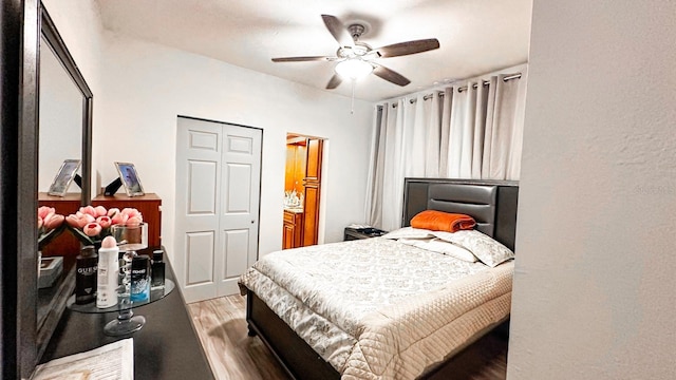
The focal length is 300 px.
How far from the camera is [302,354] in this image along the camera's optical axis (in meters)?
1.85

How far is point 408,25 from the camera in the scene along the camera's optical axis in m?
2.30

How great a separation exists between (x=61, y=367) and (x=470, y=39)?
3.05 metres

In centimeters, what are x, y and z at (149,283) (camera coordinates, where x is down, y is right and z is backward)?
(37, -75, -118)

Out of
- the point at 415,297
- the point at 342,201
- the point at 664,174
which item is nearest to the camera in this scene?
the point at 664,174

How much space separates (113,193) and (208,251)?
1211 millimetres

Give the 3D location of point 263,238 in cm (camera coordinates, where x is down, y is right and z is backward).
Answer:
(58, -90, -358)

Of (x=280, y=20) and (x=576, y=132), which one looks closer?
(x=576, y=132)

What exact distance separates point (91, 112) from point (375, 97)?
3.33 metres

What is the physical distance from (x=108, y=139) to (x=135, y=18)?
104 cm

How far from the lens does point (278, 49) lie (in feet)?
9.11

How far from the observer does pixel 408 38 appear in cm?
251

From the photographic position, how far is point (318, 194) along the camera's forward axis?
428 centimetres

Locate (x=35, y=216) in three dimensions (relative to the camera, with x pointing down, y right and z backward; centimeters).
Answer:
(7, -77, -76)

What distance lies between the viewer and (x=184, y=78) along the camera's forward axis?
2.94 meters

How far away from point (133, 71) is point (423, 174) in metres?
3.29

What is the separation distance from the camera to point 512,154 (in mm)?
2949

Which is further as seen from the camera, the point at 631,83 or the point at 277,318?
the point at 277,318

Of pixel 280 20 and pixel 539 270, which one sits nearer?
pixel 539 270

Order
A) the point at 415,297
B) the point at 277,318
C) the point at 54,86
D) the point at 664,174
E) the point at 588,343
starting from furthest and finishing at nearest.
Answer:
the point at 277,318 > the point at 415,297 > the point at 54,86 > the point at 588,343 > the point at 664,174

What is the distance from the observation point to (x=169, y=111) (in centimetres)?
288

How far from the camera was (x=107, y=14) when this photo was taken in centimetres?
230

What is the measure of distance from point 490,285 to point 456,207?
131 cm
